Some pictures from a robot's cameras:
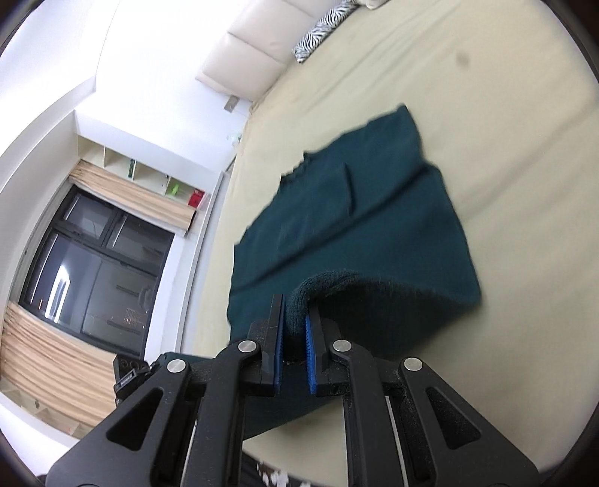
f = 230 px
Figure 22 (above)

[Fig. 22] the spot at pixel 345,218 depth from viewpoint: 0.3m
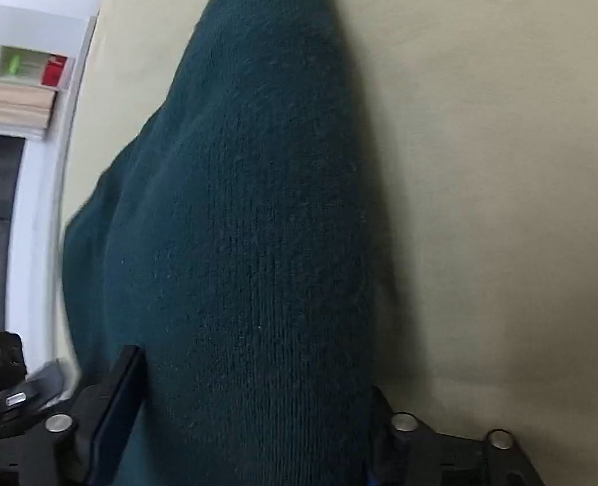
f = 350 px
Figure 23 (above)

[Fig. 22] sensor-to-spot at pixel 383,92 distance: 0.4m
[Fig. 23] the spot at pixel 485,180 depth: 0.1m
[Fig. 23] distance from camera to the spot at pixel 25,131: 1.8m
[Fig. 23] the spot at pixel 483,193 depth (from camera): 0.1m
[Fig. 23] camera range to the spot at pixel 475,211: 0.1m
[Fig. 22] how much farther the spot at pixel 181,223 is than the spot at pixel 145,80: 1.0m
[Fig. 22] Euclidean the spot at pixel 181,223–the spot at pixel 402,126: 2.7m
